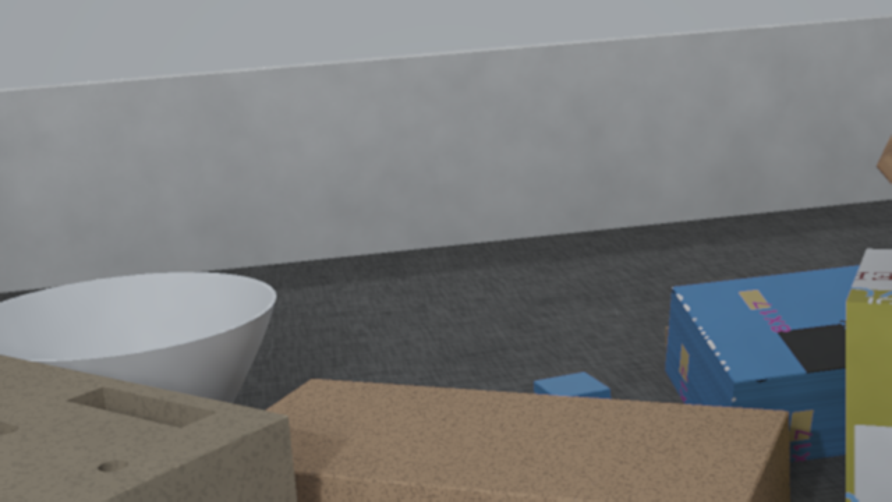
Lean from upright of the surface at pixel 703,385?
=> ~0 deg
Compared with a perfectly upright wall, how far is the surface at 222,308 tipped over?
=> ~26 deg
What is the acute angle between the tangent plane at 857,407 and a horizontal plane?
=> ~90 deg
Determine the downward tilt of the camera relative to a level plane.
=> ~13 deg
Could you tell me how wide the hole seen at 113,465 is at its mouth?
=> ~1.0 cm
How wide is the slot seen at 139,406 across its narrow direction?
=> ~1.7 cm
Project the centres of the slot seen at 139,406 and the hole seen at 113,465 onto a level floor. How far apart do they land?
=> ~5.7 cm
